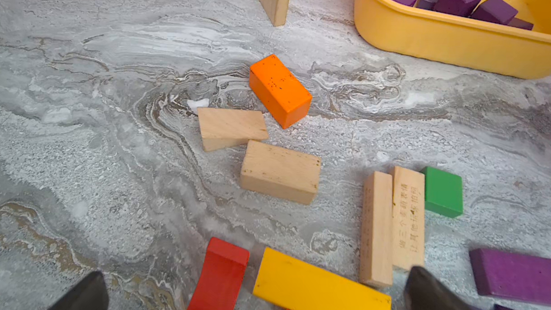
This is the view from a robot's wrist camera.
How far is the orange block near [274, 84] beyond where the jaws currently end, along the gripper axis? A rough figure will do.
8 inches
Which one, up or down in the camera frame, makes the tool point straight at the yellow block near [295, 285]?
down
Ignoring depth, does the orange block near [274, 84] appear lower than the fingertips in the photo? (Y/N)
N
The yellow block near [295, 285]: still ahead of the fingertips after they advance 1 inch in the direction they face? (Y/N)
Y
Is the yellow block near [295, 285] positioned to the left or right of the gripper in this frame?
right
